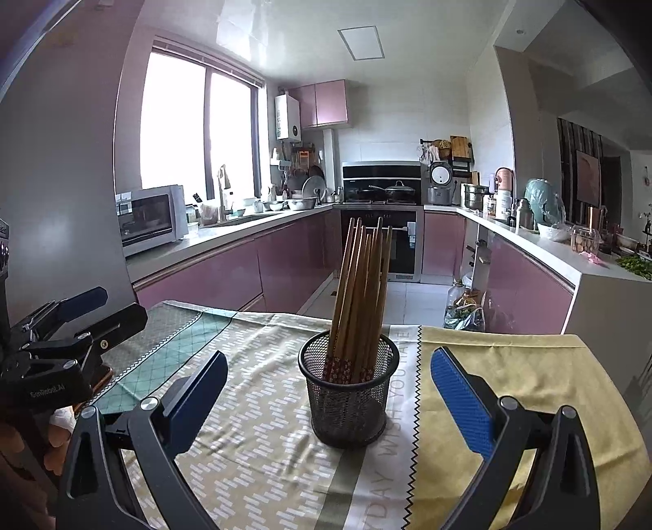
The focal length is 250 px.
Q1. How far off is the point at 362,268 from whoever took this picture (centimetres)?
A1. 25.1 cm

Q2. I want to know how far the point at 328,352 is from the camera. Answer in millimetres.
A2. 242 mm

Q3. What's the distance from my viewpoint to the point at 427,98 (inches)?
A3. 85.3 in

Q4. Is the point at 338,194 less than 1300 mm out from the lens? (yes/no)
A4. no

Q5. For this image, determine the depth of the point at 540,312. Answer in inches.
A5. 23.8 in

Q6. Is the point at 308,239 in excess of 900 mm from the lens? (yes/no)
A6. yes

